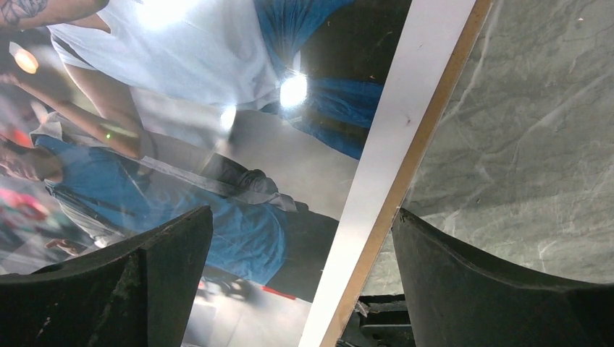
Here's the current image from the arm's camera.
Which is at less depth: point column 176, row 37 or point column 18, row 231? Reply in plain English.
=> The closer one is point column 176, row 37.
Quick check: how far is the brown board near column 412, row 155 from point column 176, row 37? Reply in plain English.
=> 3.8 inches
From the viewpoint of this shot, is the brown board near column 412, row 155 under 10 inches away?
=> Yes.
